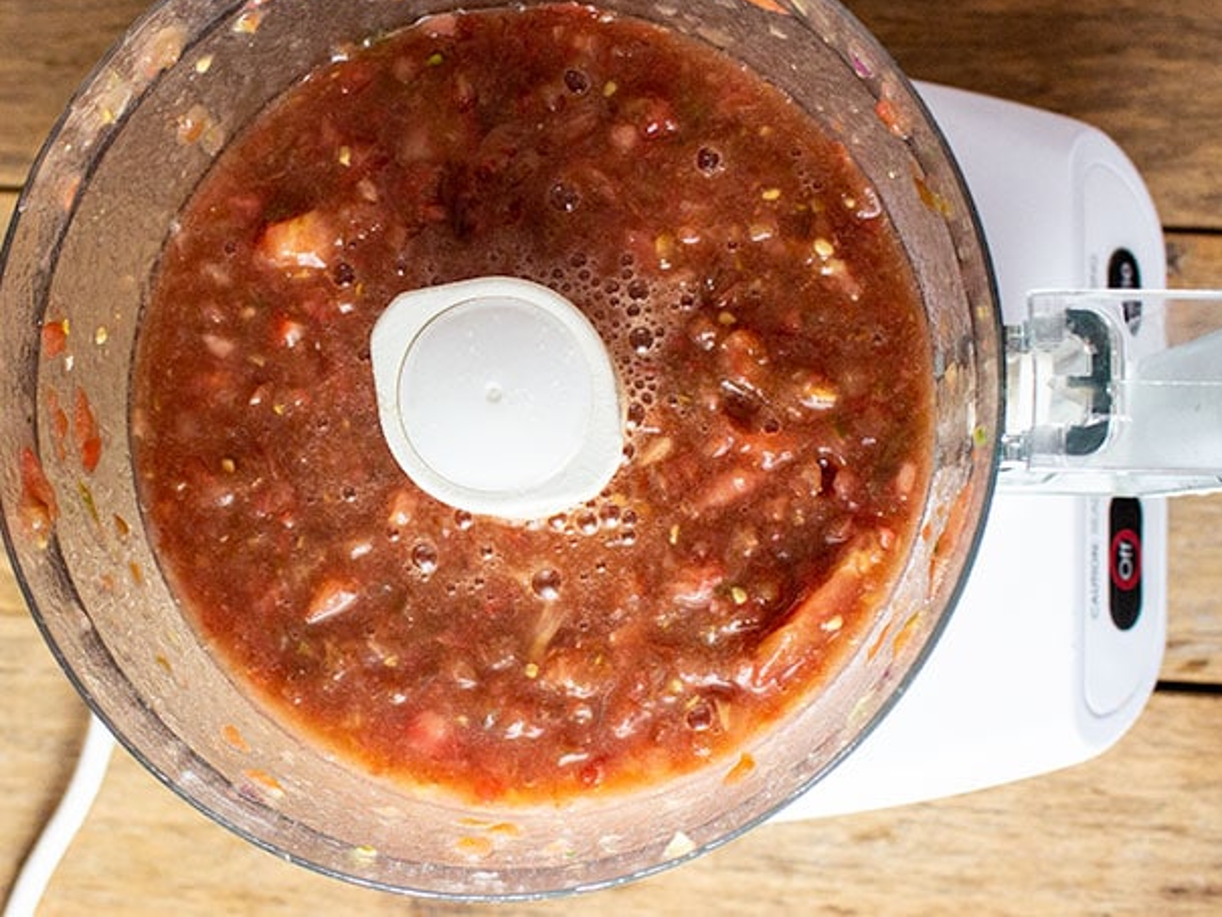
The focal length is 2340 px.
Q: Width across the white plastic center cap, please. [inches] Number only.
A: 1.8
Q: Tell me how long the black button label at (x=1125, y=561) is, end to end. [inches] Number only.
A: 1.1
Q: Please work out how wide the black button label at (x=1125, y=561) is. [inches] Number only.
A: 0.3
